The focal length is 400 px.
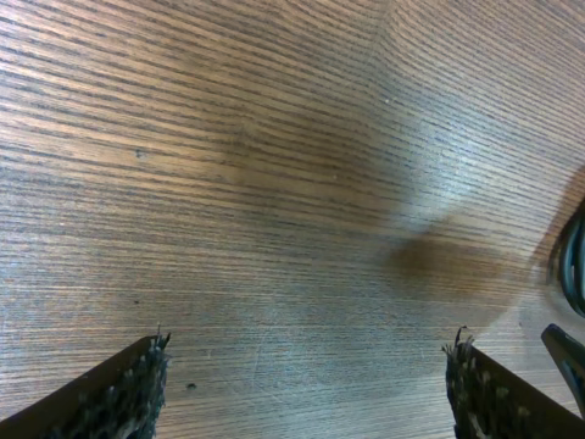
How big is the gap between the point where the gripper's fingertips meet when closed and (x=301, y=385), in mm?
93

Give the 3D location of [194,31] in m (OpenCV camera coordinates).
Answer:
(-0.027, -0.052, 0.110)

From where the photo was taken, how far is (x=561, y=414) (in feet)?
0.194

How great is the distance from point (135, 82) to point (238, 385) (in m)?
0.121

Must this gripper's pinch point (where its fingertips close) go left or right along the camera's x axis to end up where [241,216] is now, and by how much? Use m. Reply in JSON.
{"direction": "left", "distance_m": 0.021}

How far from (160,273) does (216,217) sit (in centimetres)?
2.6

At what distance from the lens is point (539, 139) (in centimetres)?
18.0

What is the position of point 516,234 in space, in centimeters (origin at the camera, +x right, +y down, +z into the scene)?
(11.6, 0.8, 19.9)

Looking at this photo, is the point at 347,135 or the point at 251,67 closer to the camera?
the point at 251,67

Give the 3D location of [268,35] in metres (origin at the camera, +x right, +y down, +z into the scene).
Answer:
(-0.007, -0.054, 0.117)

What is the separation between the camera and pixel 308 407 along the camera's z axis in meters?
0.186

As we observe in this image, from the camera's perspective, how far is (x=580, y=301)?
0.217m

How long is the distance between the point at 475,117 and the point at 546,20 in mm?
49

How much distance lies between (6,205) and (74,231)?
0.057 ft

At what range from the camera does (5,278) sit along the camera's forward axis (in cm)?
11.5

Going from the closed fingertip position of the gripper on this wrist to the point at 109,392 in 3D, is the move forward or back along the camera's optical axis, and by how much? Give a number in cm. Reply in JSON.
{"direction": "back", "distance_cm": 2.2}

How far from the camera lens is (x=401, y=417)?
220 mm

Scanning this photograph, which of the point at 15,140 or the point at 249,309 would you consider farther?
the point at 249,309

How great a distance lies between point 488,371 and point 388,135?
93 mm

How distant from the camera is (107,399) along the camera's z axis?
0.073 meters

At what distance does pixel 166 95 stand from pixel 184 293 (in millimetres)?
65

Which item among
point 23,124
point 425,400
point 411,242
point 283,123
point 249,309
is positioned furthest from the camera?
point 425,400

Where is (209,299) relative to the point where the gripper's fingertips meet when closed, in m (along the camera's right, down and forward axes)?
(-0.034, -0.006, 0.048)

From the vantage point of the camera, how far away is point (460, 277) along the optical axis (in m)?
0.194

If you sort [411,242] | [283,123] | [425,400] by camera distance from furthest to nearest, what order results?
[425,400]
[411,242]
[283,123]

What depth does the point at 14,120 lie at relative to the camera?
0.334ft

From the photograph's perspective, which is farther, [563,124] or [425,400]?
[425,400]
